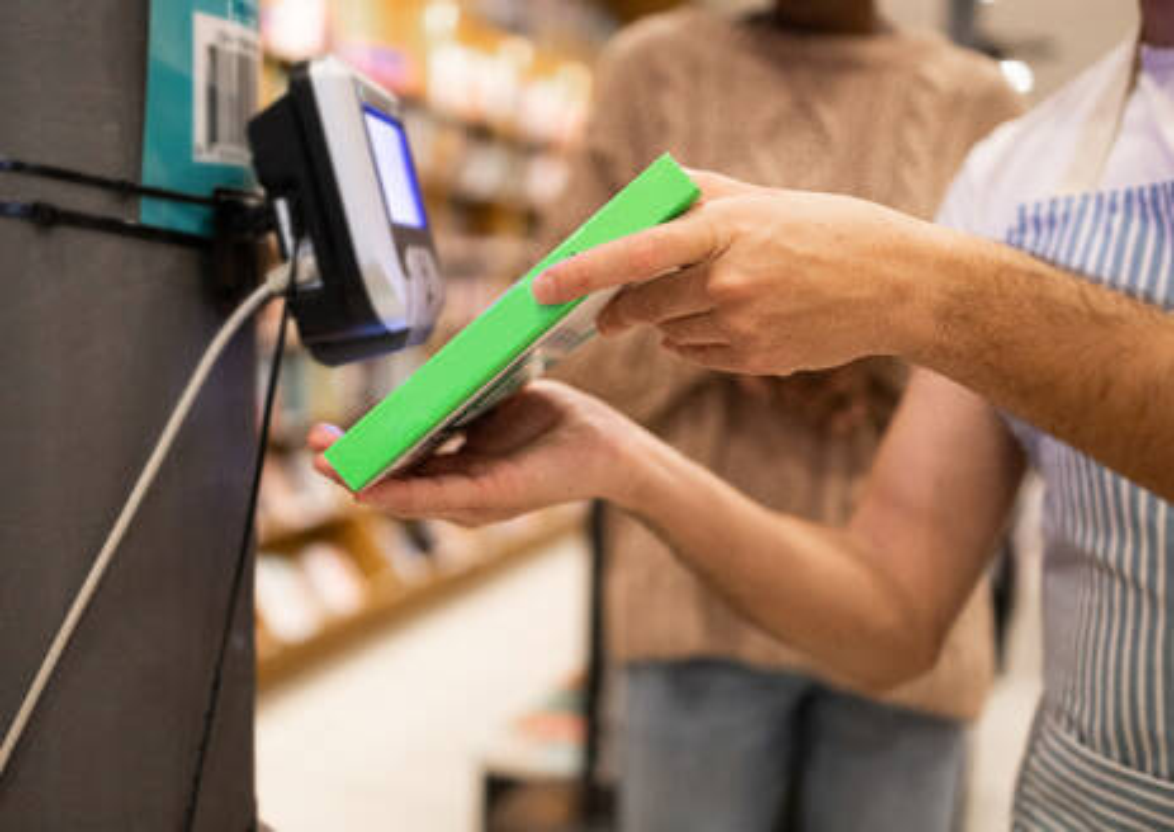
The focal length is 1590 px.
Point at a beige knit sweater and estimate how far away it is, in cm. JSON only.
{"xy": [807, 417], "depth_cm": 162.9}
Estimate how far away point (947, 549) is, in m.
1.339
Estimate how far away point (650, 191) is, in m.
0.904
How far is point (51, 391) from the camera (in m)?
0.992
